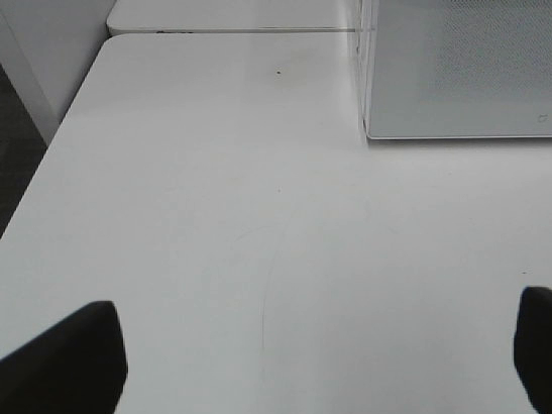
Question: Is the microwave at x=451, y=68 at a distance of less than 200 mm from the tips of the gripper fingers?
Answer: No

